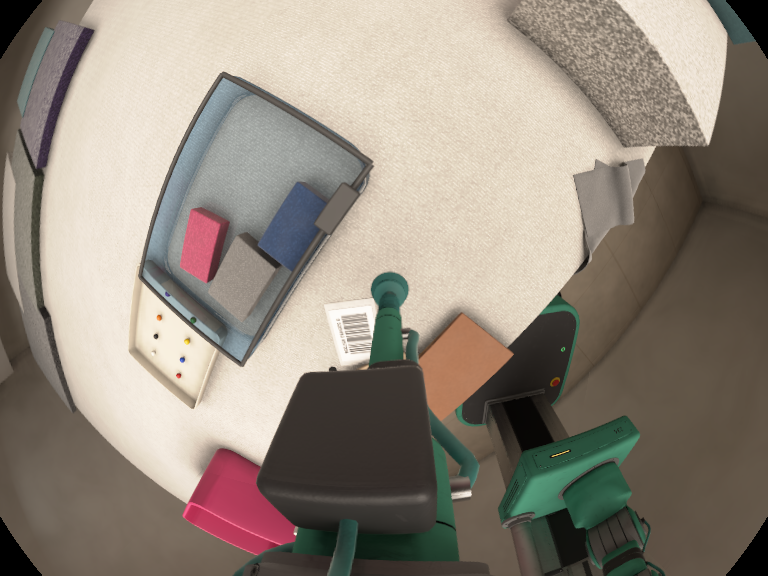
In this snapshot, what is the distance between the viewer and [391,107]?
0.760 ft

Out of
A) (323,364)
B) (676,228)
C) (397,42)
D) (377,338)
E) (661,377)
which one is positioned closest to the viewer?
(377,338)

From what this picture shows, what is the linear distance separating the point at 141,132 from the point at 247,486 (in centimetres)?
65.9

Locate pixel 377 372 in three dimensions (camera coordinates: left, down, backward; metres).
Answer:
(0.002, 0.020, -0.061)

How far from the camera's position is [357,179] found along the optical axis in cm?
21.2

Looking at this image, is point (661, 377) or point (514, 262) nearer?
point (514, 262)

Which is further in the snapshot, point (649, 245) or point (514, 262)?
point (649, 245)

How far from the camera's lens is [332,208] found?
0.21 m

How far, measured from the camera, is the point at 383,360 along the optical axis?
0.401 feet

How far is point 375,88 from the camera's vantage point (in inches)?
8.83

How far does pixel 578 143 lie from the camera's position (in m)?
0.23

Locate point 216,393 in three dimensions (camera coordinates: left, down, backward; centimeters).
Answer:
(29.2, 18.4, -38.1)

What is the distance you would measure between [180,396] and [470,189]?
0.56 metres

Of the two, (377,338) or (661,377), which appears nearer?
(377,338)

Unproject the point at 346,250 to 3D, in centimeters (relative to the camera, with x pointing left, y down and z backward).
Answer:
(4.1, -4.1, -28.7)

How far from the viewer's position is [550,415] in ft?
2.59

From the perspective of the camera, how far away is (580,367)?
47.05 inches

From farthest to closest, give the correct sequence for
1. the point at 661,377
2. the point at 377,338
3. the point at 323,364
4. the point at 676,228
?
1. the point at 676,228
2. the point at 661,377
3. the point at 323,364
4. the point at 377,338

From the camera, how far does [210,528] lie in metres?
0.41

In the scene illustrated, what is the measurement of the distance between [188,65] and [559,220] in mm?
517

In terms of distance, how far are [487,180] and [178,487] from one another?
1343 millimetres

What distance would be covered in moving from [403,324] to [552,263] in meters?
0.20

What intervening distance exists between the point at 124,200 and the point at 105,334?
1.117 ft
